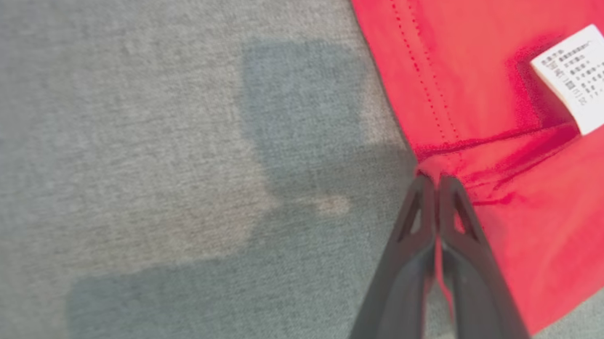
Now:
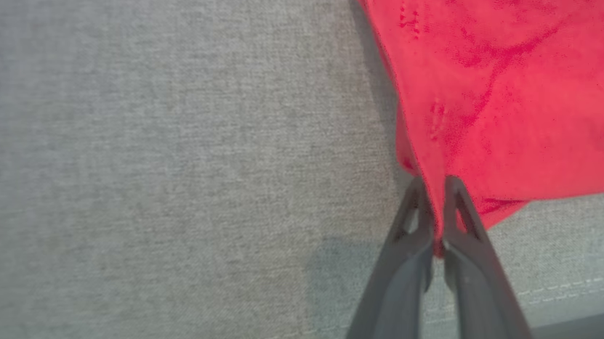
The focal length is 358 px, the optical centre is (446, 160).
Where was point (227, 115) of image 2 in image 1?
out of view
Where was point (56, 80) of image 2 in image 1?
out of view
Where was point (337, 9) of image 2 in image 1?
out of view
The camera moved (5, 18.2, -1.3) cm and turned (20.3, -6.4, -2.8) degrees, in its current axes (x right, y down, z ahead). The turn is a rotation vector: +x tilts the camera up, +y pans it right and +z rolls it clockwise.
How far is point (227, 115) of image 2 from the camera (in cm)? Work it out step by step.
In image 1: out of view, so can't triangulate
Depth by eye ≈ 11.5 cm
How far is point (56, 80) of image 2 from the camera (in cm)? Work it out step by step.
In image 1: out of view, so can't triangulate
Depth by eye ≈ 10.5 cm
